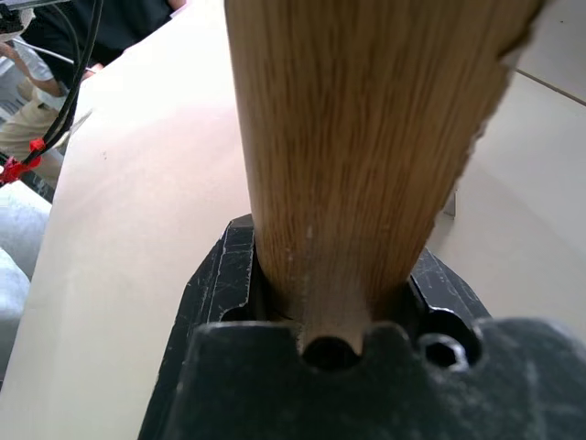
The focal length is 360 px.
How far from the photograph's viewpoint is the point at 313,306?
7.2cm

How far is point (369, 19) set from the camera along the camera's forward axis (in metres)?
0.05

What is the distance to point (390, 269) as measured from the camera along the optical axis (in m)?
0.06

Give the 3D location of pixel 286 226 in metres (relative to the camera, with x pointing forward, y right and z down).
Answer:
(0.059, 0.000, 0.001)

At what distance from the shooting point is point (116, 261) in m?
0.24

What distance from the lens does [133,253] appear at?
0.24m

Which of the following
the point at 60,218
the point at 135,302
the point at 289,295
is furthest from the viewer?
the point at 60,218

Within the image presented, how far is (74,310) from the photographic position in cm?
22.9

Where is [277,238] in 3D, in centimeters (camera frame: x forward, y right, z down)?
(6.1, -0.2, 0.3)

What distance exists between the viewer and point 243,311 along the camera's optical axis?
0.202ft

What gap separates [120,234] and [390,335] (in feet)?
0.80

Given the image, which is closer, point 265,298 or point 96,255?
point 265,298

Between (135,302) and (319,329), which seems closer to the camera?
(319,329)

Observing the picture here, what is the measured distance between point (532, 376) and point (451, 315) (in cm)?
1.4

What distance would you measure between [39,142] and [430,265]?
47.9cm

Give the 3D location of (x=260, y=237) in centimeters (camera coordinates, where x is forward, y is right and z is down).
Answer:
(6.5, -0.5, 0.3)

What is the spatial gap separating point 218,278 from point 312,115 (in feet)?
0.11

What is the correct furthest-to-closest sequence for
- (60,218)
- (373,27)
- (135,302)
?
(60,218), (135,302), (373,27)

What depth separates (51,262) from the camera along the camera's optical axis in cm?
28.0

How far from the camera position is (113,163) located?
13.66 inches

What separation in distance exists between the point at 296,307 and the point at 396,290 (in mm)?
20

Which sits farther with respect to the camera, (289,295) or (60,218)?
(60,218)
